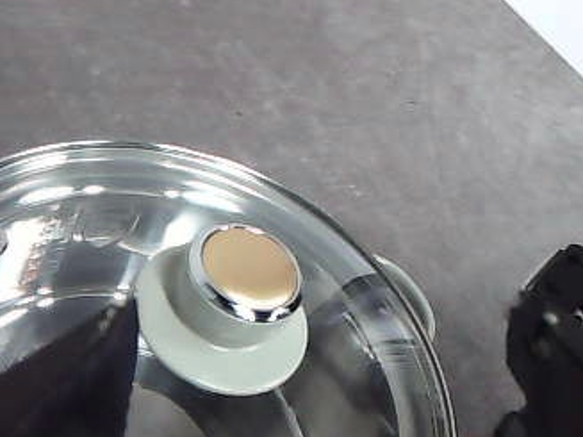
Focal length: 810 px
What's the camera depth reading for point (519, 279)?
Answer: 0.676 m
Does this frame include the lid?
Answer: yes
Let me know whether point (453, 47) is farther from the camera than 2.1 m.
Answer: no
